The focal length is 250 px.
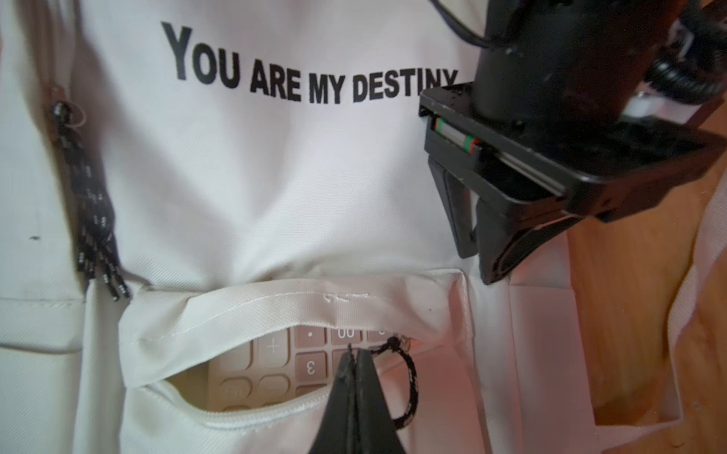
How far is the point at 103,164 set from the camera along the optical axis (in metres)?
0.137

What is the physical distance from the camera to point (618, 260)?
0.676 ft

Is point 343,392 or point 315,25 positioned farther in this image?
point 315,25

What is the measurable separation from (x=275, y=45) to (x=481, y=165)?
0.138m

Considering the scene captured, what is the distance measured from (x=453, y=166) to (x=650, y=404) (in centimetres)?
25.7

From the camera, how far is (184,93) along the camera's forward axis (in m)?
0.140

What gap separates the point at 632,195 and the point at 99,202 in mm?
235

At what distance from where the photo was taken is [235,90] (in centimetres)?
14.8

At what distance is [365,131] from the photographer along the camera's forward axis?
0.540ft

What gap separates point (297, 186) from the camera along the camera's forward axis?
16.0 centimetres

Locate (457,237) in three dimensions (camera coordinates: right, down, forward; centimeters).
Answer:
(6.8, 1.1, 16.8)

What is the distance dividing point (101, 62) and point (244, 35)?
0.073 m

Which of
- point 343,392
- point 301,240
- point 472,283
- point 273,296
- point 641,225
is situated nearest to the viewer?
point 343,392

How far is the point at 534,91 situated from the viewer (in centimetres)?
8.9

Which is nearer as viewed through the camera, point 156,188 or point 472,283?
point 156,188

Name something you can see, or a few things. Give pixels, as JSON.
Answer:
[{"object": "calculator", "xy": [275, 365]}]

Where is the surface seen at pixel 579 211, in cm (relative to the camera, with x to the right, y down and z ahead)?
(7.0, -0.2, 8.0)

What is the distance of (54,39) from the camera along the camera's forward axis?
0.407 ft
